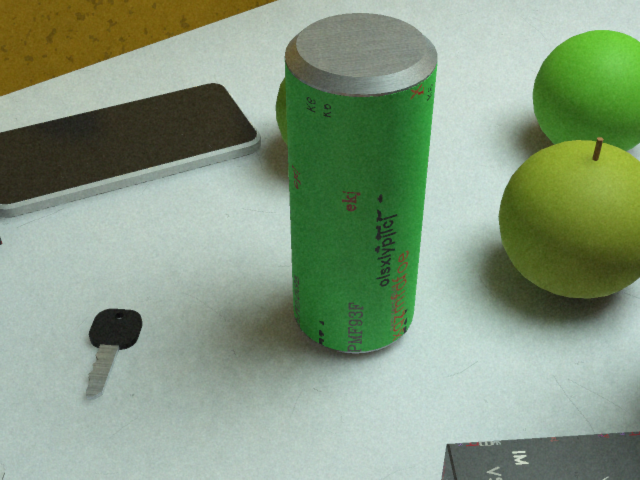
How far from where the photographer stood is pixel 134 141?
18.90 inches

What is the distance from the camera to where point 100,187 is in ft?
1.49

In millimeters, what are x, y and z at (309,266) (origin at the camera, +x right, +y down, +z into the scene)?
(-4, 10, 348)

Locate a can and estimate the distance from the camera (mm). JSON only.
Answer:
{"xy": [357, 175], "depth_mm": 309}

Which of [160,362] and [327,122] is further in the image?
[160,362]

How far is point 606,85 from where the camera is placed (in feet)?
1.42

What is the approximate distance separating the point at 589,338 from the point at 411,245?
0.320ft

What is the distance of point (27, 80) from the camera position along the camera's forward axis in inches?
29.07

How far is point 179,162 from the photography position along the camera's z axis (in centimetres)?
46.7

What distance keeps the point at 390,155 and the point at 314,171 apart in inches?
1.11

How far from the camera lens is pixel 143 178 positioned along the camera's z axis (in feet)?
1.52

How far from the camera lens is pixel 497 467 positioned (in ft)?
0.98

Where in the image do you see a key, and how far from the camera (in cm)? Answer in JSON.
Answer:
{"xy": [110, 343], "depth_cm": 37.6}

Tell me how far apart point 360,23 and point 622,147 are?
0.652ft

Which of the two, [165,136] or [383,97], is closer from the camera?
[383,97]

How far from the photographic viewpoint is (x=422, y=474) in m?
0.33

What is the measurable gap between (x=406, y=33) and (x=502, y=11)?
1.071 feet

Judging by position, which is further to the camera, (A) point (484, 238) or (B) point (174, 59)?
(B) point (174, 59)

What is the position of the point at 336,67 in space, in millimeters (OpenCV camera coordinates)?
(5, -57, 292)
